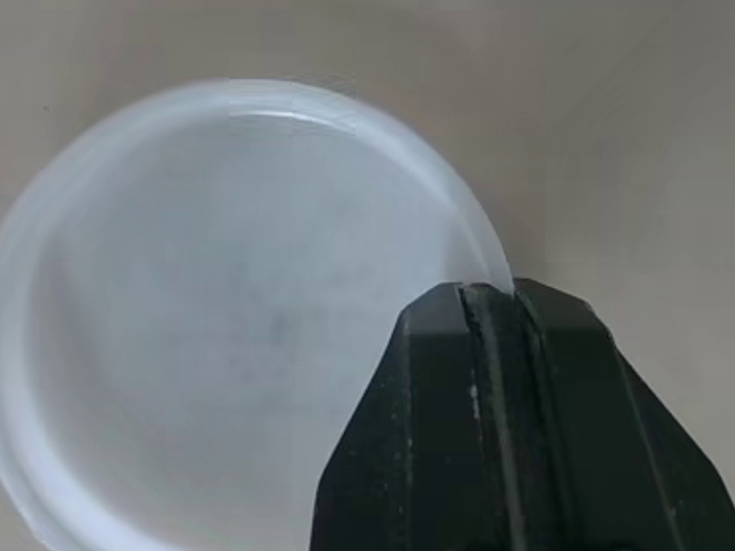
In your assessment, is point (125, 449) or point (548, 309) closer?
point (548, 309)

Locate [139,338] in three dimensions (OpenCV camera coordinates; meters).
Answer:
(-0.030, 0.008, 0.104)

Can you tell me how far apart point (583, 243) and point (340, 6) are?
43 mm

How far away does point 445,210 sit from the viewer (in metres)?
0.099

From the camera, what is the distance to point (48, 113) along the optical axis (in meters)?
0.096

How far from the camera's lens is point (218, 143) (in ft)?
0.322

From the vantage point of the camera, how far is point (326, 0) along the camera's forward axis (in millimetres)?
94

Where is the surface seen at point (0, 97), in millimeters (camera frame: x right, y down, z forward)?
(-45, -22, 96)

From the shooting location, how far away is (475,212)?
9.8cm

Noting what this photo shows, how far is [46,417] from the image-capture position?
4.07 inches

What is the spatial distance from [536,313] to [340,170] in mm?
33

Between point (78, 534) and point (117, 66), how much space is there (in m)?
0.061

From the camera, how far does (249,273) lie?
0.105 metres

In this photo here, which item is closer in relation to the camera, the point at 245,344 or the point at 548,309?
the point at 548,309

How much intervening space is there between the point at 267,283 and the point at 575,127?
1.79 inches

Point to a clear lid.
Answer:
(184,352)

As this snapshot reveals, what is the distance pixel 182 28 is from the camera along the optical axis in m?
0.094
